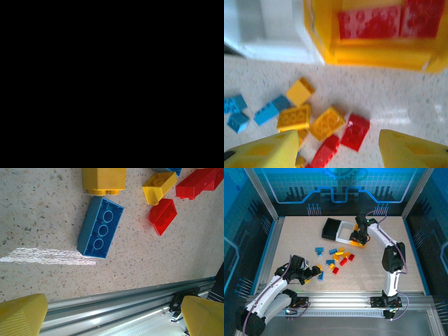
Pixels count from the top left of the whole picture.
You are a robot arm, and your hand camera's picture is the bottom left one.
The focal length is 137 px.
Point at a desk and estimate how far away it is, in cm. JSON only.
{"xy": [42, 273], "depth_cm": 15.1}
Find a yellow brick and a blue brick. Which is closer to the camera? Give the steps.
Yellow brick: pixel (104, 180), depth ≈ 11.9 cm
Blue brick: pixel (100, 227), depth ≈ 15.4 cm
Comparison: 11.9 < 15.4
Answer: yellow brick
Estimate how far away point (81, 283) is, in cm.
19.0
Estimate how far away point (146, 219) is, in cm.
21.6
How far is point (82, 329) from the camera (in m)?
0.228
